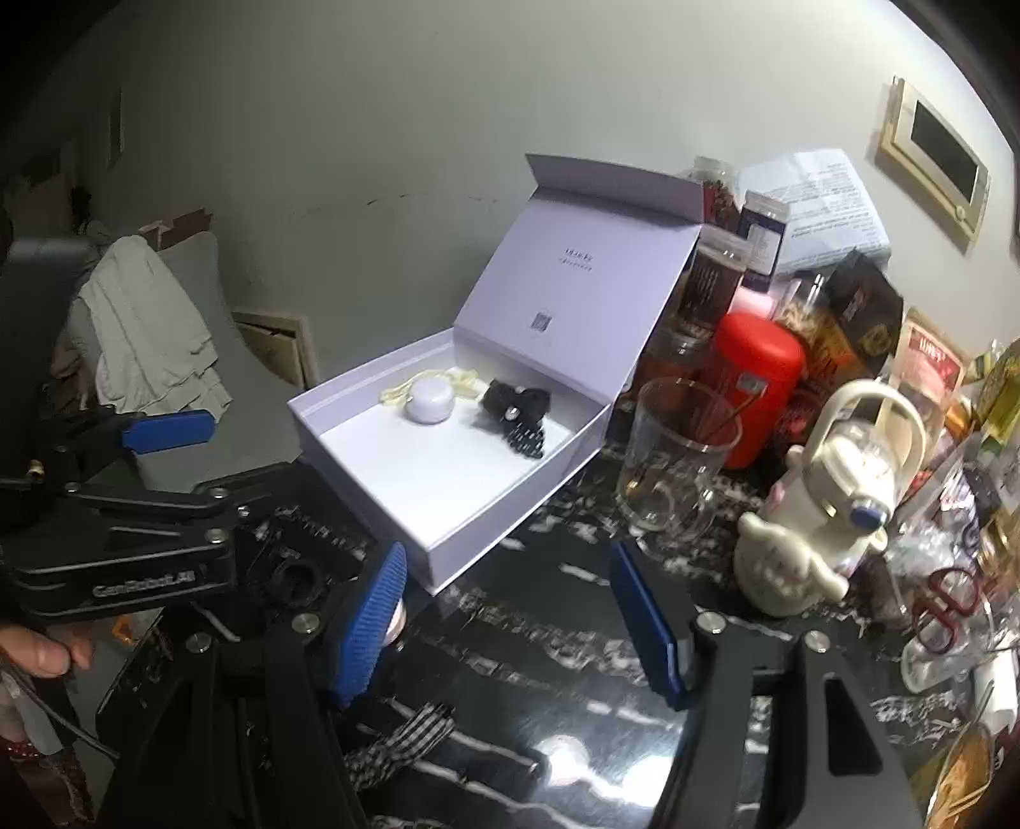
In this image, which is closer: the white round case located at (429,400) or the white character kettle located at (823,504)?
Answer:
the white character kettle
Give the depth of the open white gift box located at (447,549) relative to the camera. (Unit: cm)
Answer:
25 cm
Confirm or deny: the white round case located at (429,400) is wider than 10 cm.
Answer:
no
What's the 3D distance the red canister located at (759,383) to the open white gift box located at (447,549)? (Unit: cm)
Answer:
31 cm
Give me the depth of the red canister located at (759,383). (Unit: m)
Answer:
0.32 m
